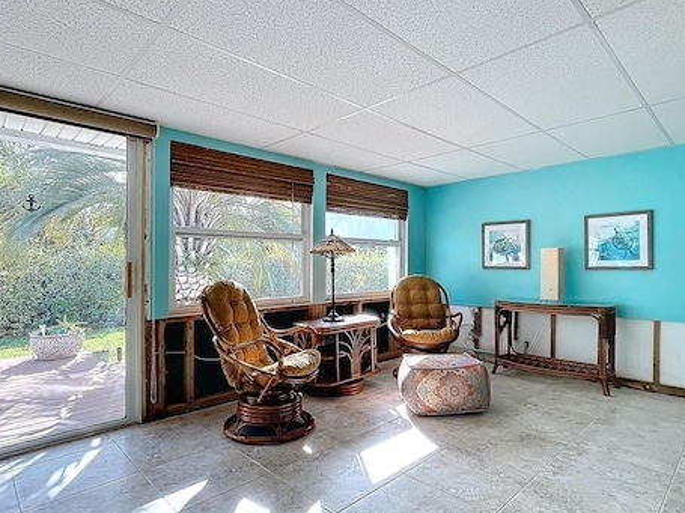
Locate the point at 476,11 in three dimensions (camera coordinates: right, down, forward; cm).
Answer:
(60, -109, 178)

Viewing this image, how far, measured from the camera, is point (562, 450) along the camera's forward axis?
8.72 feet

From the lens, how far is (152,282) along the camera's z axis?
3.31 metres

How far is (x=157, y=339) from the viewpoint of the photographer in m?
3.31

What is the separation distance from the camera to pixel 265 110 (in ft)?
9.82

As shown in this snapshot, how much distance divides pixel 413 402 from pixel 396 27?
8.79 feet

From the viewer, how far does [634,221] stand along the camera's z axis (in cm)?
407

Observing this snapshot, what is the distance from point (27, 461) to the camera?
2.62 metres

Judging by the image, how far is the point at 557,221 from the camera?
4.62 metres

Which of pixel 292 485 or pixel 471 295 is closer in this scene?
pixel 292 485

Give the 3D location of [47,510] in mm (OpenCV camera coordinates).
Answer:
(-1507, 1302, 2080)

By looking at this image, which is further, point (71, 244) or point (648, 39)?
point (71, 244)

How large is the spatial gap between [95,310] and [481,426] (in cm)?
309

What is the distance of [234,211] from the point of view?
12.9 ft

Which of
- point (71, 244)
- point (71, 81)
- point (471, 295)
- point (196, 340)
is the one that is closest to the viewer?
point (71, 81)

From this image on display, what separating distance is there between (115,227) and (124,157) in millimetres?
572

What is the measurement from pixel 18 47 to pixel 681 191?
522cm

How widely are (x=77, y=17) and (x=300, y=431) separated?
2.74 meters

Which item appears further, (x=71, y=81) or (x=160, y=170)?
(x=160, y=170)

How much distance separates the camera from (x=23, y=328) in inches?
112

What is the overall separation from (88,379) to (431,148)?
11.9 feet

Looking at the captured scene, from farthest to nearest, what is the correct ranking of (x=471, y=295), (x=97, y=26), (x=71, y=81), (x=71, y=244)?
(x=471, y=295)
(x=71, y=244)
(x=71, y=81)
(x=97, y=26)

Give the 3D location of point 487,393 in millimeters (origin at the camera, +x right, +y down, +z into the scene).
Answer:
(1202, 1138, 3314)
